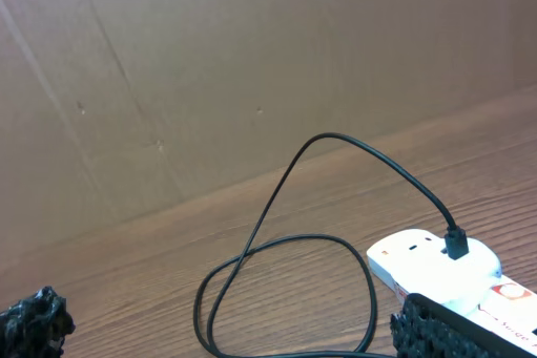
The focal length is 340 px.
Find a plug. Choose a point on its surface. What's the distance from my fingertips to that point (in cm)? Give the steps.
Where the fingertips would meet: pixel (235, 309), depth ≈ 9.5 cm
Plug: pixel (455, 236), depth ≈ 23.9 cm
Forward = object depth - fingertip depth = 23.9 - 9.5 = 14.4 cm
Right of the fingertips ≈ 15.5 cm
Down from the fingertips ≈ 0.2 cm
Distance = √(forward² + right² + down²) = √(14.4² + 15.5² + 0.2²) = 21.2 cm
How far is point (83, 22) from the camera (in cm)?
54.8
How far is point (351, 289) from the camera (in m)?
0.330
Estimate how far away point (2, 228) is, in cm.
69.7
